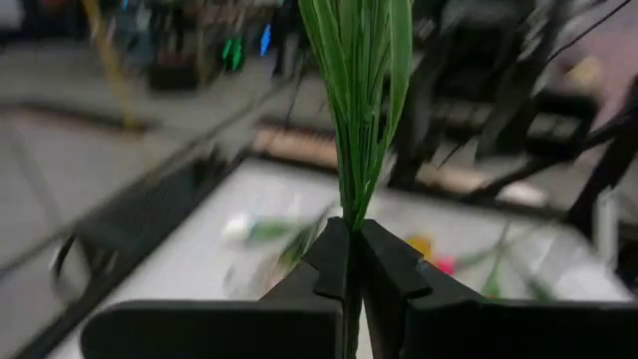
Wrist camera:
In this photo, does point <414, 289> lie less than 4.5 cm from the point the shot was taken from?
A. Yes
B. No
B. No
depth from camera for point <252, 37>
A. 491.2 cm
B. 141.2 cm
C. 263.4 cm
A. 491.2 cm
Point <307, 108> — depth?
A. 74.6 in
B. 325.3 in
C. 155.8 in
C. 155.8 in
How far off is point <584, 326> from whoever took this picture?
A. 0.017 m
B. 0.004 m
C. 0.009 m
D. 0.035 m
D. 0.035 m
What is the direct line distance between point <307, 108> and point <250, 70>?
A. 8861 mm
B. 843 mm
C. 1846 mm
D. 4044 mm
C. 1846 mm
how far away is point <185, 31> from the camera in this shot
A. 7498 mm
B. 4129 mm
B. 4129 mm
